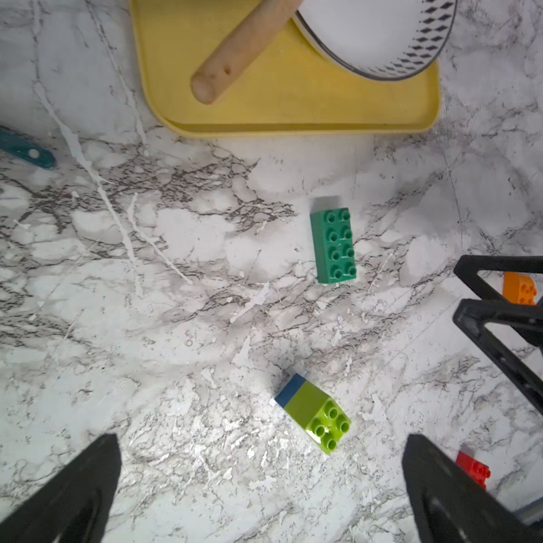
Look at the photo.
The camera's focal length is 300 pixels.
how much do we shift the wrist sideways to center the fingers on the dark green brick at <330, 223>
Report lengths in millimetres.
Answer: Right by 65 millimetres
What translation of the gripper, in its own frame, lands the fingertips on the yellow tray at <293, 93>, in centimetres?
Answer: Right by 3.3 centimetres, then up by 10.3 centimetres, then forward by 24.9 centimetres
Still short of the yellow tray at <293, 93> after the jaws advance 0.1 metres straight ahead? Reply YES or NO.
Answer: YES
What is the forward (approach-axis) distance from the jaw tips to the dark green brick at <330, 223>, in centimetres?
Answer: About 19.7 centimetres
